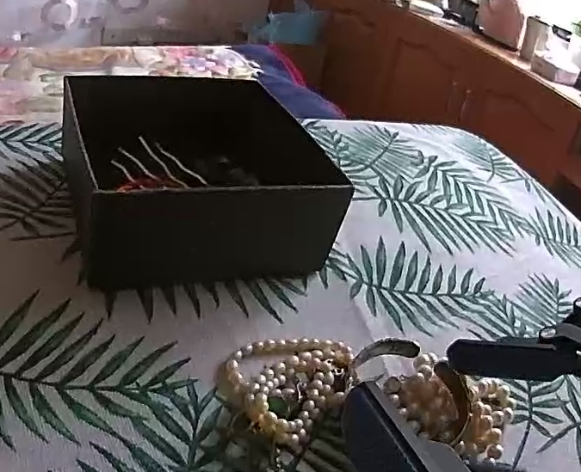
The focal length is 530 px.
Query: Who's farther from the camera here, the surface at (x=27, y=188) or the surface at (x=533, y=92)?
Result: the surface at (x=533, y=92)
Query: Locate a black box and estimate the distance from the camera (cm).
Result: (x=208, y=198), 22.3 cm
